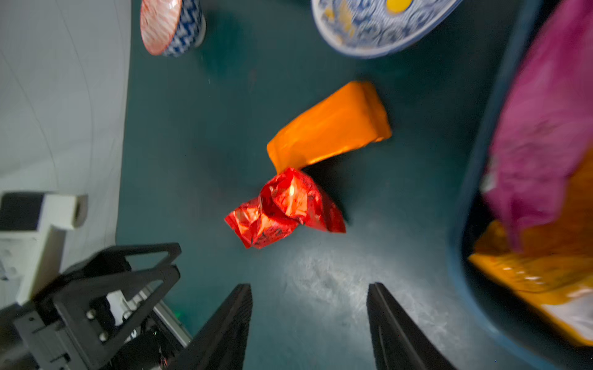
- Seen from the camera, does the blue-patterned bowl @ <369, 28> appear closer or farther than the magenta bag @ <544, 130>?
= farther
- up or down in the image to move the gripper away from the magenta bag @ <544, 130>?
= down
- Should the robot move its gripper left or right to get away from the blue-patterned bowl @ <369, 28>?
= left
